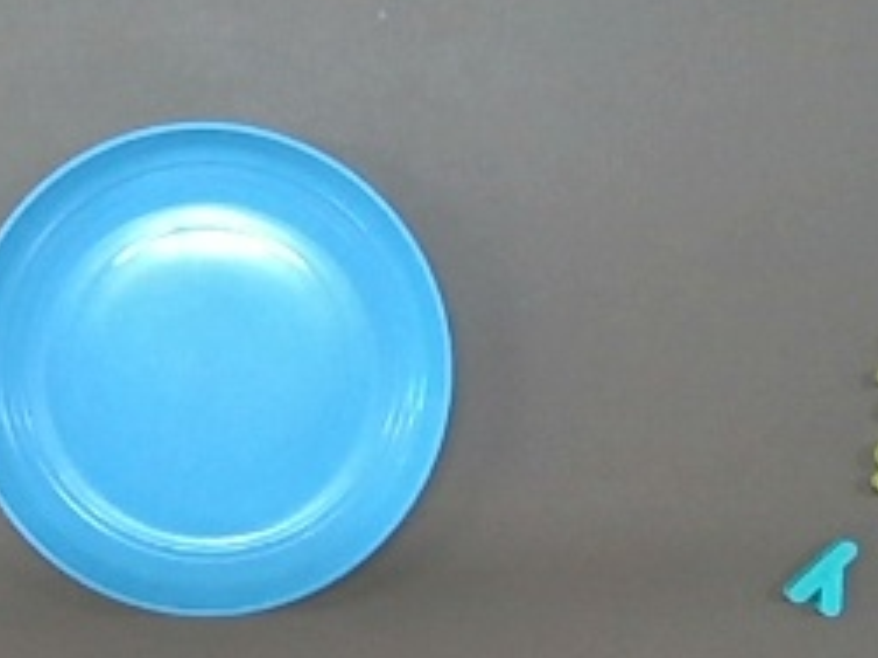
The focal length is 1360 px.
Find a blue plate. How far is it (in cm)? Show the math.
Position in the image: (208, 337)
Edge pixels: (204, 124), (204, 614)
Span in pixels = 614 − 124 = 490 px
True span ≈ 19.7 cm
Distance from the camera = focal length × true span / span in pixels = 1360 × 19.7 / 490 = 54.7 cm
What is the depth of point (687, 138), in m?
0.55
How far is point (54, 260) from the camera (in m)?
0.55
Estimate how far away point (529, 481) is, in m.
0.57
